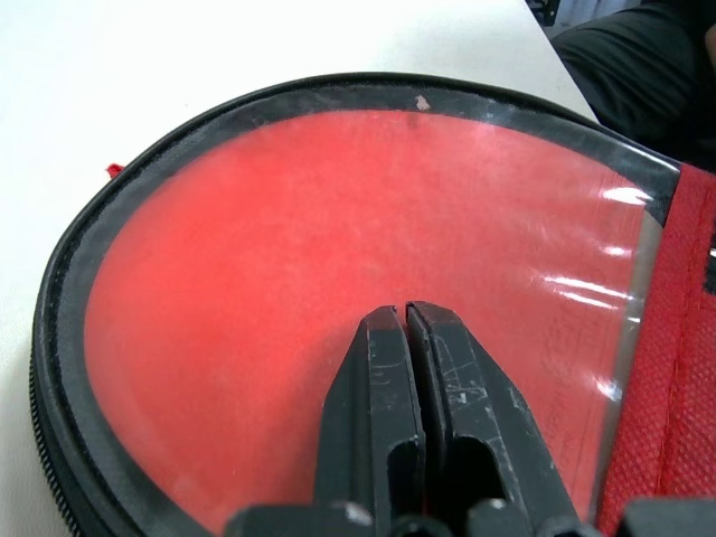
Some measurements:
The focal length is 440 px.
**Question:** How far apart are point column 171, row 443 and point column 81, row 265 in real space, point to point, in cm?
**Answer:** 5.7 centimetres

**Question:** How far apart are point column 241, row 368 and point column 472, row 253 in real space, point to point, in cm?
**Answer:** 7.0 centimetres

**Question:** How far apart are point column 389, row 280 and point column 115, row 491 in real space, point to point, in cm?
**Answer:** 7.7 centimetres

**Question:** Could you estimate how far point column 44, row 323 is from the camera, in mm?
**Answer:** 100 millimetres

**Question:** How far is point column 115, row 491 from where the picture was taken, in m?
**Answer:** 0.081 metres

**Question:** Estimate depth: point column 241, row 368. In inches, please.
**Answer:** 4.0 inches

